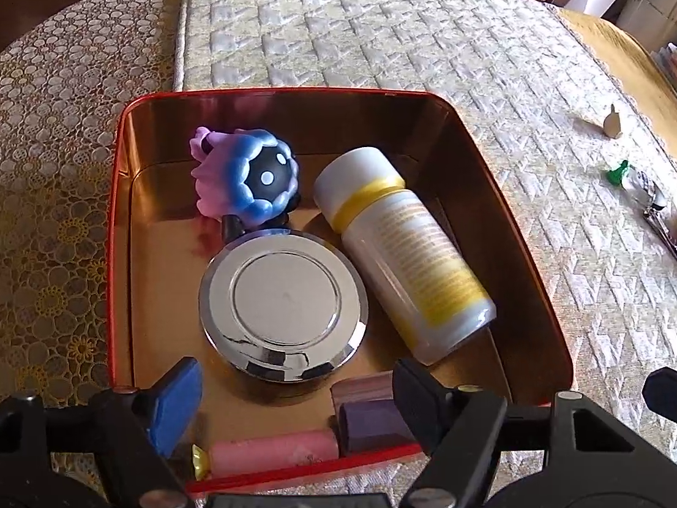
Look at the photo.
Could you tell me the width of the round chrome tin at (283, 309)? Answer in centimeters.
7.4 centimeters
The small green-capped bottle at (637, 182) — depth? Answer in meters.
0.323 meters
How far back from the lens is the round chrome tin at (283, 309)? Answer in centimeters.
19.5 centimeters
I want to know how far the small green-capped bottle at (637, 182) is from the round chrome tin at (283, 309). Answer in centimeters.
34.5 centimeters
